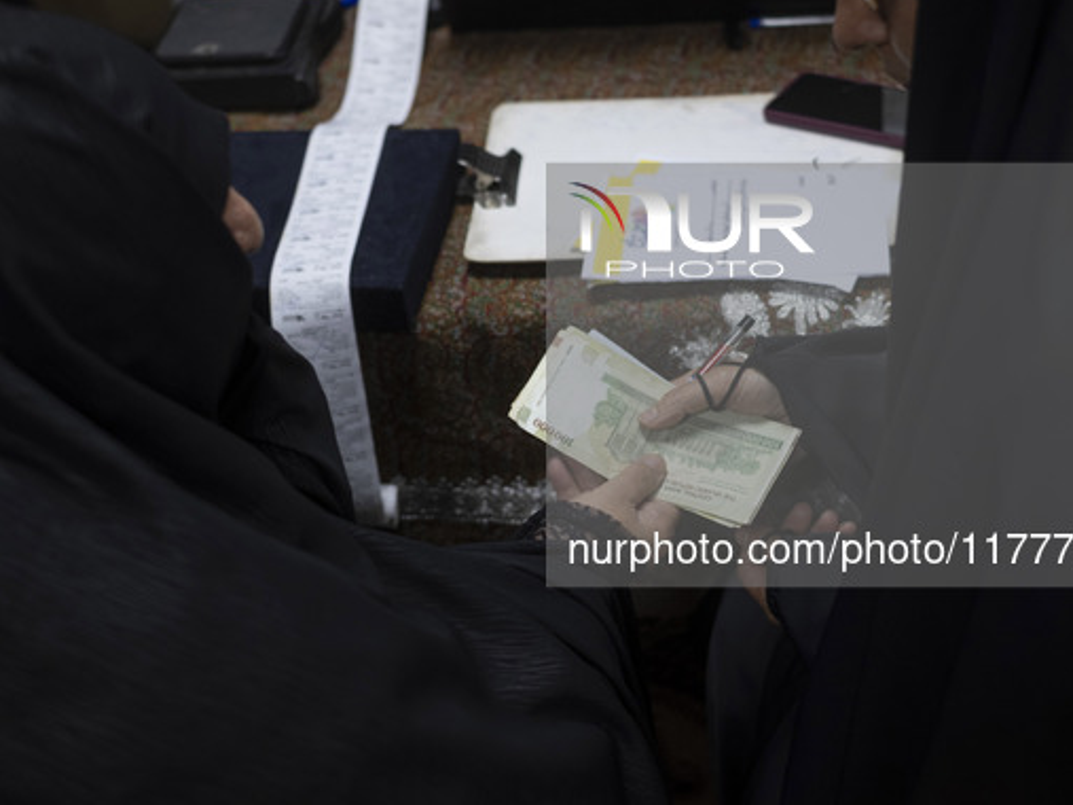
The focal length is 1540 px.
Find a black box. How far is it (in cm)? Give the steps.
Pixel: (384, 225)
Opposite edges: (231, 164), (441, 244)
Size in pixels = √((441 − 231)² + (244 − 164)²) = 225 px
True size ≈ 18.9 cm
Depth = focal length × true size / size in pixels = 1540 × 18.9 / 225 = 129.4 cm
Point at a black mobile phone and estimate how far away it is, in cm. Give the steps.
Pixel: (843, 109)
Opposite edges: (769, 102), (906, 117)
Size in pixels = √((906 − 769)² + (117 − 102)²) = 138 px
True size ≈ 12.6 cm
Depth = focal length × true size / size in pixels = 1540 × 12.6 / 138 = 140.6 cm
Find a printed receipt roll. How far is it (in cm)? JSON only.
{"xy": [341, 221], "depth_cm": 128.5}
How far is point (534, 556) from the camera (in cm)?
118.1
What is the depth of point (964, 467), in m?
0.924
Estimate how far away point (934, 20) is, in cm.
85.4
